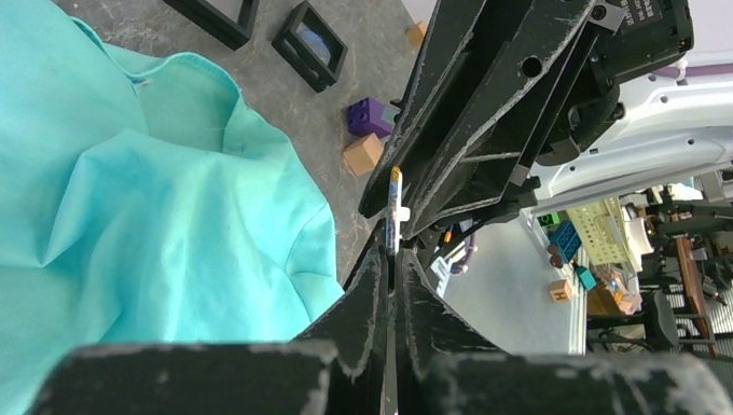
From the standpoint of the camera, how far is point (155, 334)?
26.2 centimetres

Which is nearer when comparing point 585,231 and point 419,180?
point 419,180

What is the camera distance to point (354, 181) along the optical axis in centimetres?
50.0

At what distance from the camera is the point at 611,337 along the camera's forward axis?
10.457 feet

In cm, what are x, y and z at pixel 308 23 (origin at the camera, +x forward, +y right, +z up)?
(48.8, -6.0, 19.3)

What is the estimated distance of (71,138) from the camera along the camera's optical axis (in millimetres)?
274

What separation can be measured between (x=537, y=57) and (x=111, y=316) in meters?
0.251

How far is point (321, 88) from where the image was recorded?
48.6 centimetres

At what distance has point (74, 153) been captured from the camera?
271 mm

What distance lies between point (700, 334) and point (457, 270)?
360.5 cm

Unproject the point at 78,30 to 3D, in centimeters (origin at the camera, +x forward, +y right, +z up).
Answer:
(27.8, -16.7, 10.3)

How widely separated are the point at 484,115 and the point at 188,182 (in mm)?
172

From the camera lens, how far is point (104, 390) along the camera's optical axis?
0.033 meters

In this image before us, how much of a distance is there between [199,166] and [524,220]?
2.331 feet

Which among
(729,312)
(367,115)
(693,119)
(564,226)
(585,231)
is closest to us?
(693,119)

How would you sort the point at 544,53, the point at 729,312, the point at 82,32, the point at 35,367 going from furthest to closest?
the point at 729,312, the point at 82,32, the point at 35,367, the point at 544,53

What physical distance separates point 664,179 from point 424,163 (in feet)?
1.145

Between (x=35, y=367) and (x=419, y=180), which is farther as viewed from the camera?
(x=35, y=367)

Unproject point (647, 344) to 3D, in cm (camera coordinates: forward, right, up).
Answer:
(295.4, 185.6, -90.6)

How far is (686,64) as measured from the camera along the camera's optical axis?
32.4 centimetres

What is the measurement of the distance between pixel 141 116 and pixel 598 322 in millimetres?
3587

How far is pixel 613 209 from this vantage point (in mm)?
1041

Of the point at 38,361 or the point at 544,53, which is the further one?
the point at 38,361
